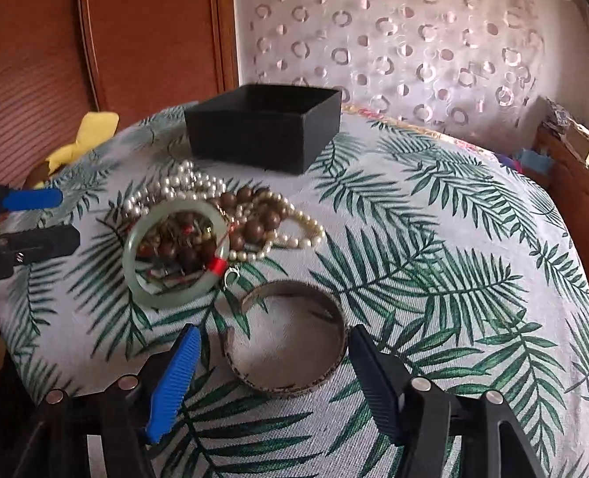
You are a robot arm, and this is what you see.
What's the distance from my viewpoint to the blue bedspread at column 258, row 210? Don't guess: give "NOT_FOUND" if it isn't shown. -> NOT_FOUND
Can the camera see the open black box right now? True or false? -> True
